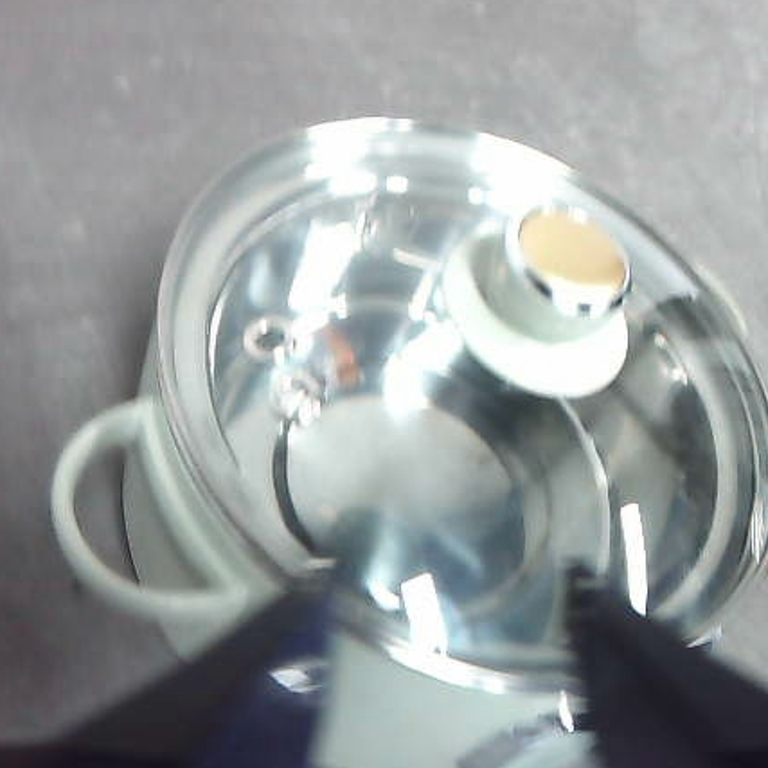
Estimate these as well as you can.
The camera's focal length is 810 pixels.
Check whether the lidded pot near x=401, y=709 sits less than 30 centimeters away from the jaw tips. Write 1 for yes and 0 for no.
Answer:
1
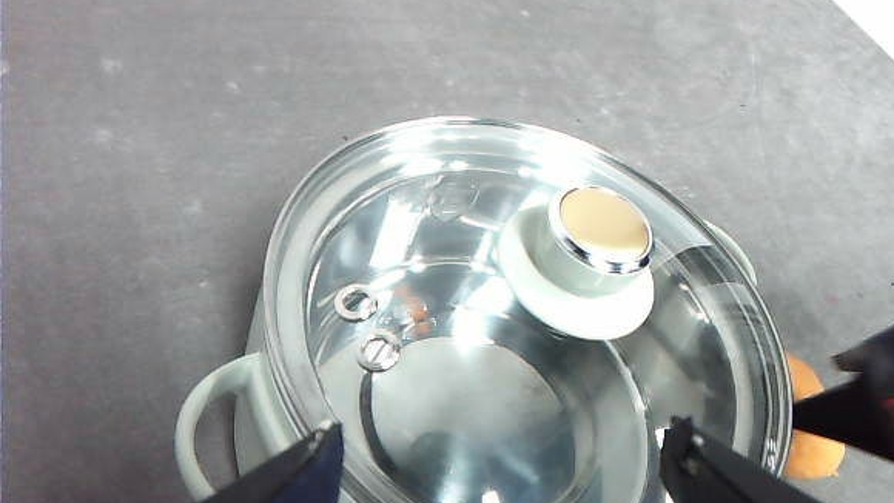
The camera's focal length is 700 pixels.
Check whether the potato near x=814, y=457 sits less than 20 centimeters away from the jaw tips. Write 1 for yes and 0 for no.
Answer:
0
